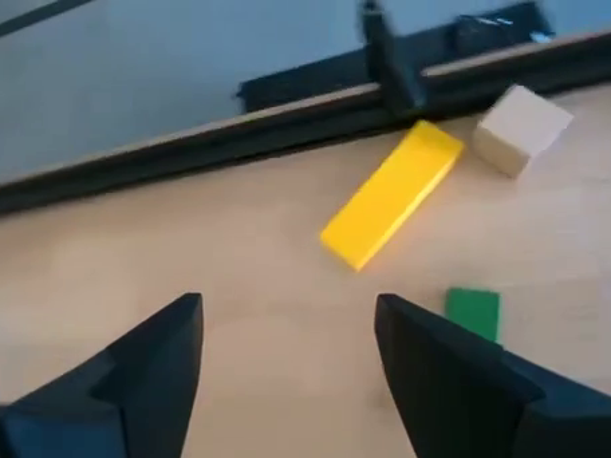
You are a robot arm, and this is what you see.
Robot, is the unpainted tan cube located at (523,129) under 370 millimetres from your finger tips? yes
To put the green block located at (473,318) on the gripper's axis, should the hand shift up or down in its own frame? down
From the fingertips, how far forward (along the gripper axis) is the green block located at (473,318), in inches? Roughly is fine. 3 inches
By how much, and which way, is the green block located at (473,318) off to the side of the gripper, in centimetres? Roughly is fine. right 10 centimetres
